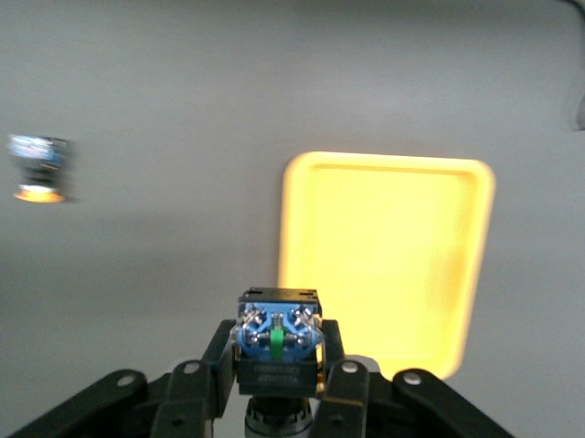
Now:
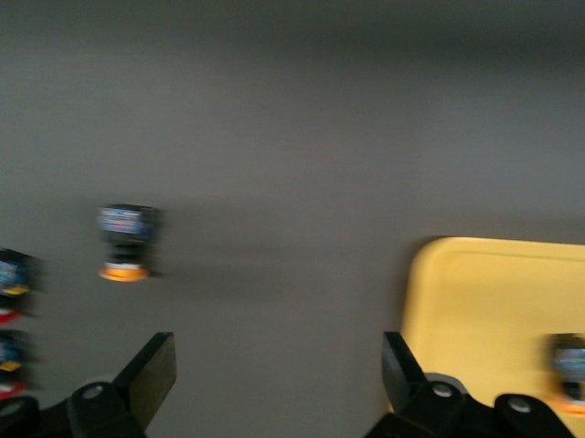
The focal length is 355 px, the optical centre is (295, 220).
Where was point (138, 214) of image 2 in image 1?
[49, 143]
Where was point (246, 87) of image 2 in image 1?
[136, 31]
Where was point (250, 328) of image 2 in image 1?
[158, 241]
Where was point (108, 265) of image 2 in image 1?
[22, 187]
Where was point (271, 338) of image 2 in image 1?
[176, 249]
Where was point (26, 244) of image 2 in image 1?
out of view
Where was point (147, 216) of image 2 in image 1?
[59, 147]
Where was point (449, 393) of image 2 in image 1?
on the gripper
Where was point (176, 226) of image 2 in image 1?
[85, 154]
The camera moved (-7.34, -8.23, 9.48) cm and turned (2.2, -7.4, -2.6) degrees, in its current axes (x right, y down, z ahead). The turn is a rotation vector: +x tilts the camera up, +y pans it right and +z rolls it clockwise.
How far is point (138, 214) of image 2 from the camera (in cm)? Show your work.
In image 1: (49, 143)
Lens distortion: small
Without the rotation = (49, 143) rotated by (-2.2, 7.4, 2.6) degrees = (116, 153)
Disparity in y = 153 − 214 = -61 px
Pixels from centre = 153 − 220 = -67 px
Depth = (focal length × move down − pixels from centre × move ahead) ÷ disparity = (355 × (-8.23) − (-67) × 9.48) ÷ (-61) = (-2921.65 − (-635.16)) ÷ (-61) = -2286.49 ÷ (-61) = 37.5 cm
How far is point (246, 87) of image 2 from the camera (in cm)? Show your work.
In image 1: (136, 31)
Lens distortion: small
Without the rotation = (136, 31) rotated by (-2.2, 7.4, 2.6) degrees = (198, 51)
Disparity in x = 198 − 246 = -48 px
Pixels from centre = 198 − 295 = -97 px
Depth = (focal length × move right − pixels from centre × move ahead) ÷ disparity = (355 × (-7.34) − (-97) × 9.48) ÷ (-48) = (-2605.7 − (-919.56)) ÷ (-48) = -1686.14 ÷ (-48) = 35.1 cm
